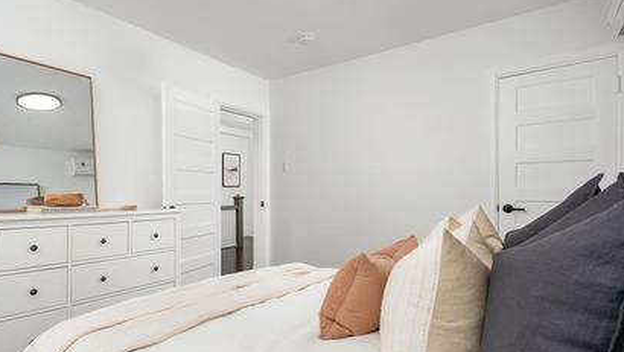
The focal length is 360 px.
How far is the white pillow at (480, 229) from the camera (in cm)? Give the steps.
Edges: (468, 211), (495, 254)
Actual size ≈ 18.8 cm
Apparent size = √((495 - 468)² + (254 - 211)²) = 51 px
Depth = focal length · actual size / apparent size = 360 · 18.8 / 51 = 132.7 cm
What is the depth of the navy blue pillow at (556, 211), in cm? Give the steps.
Edges: (503, 245), (600, 182)
Actual size ≈ 37.8 cm
Apparent size = √((600 - 503)² + (245 - 182)²) = 116 px
Depth = focal length · actual size / apparent size = 360 · 37.8 / 116 = 117.3 cm
